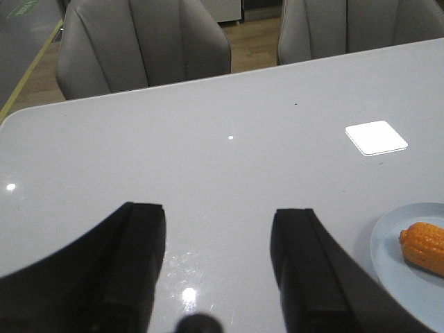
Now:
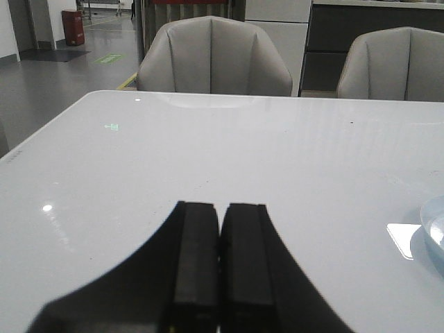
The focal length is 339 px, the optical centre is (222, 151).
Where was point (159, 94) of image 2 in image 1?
[86, 100]
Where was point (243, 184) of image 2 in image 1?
[194, 235]
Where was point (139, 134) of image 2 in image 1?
[73, 178]
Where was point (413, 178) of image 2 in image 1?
[359, 182]
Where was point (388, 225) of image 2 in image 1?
hidden
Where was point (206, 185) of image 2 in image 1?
hidden
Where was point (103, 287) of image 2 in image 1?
on the gripper
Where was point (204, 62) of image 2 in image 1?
[129, 37]
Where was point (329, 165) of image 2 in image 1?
[278, 181]
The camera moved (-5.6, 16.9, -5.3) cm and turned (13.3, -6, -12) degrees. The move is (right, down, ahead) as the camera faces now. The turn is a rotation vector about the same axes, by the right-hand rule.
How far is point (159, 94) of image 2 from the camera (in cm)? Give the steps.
Same point in image 1: (86, 100)
Lens distortion: small
With the camera's turn undone = (86, 100) rotated by (-13.3, 6, 12) degrees = (132, 157)
Disparity in y = 157 − 94 = 63 px
Pixels from centre = 157 − 151 = 6 px
Depth = (focal length × move down − pixels from centre × move ahead) ÷ disparity = (339 × 16.9 − 6 × (-5.3)) ÷ 63 = (5729.1 − (-31.8)) ÷ 63 = 5760.9 ÷ 63 = 91.4 cm
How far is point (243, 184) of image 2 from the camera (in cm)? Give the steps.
Same point in image 1: (194, 235)
Lens distortion: small
With the camera's turn undone = (194, 235) rotated by (-13.3, 6, 12) degrees = (202, 319)
Disparity in y = 319 − 184 = 135 px
Pixels from centre = 319 − 151 = 168 px
Depth = (focal length × move down − pixels from centre × move ahead) ÷ disparity = (339 × 16.9 − 168 × (-5.3)) ÷ 135 = (5729.1 − (-890.4)) ÷ 135 = 6619.5 ÷ 135 = 49.0 cm
